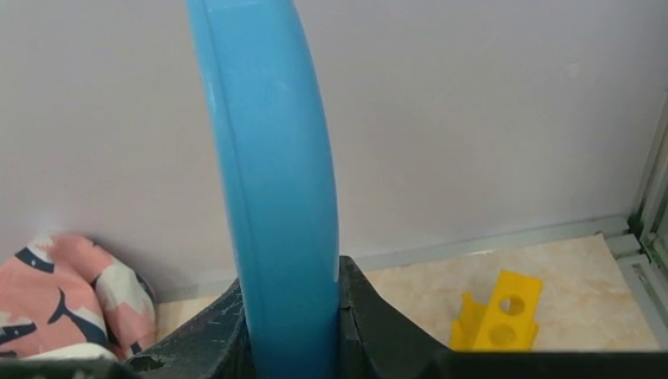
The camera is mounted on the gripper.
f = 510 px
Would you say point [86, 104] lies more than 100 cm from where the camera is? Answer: no
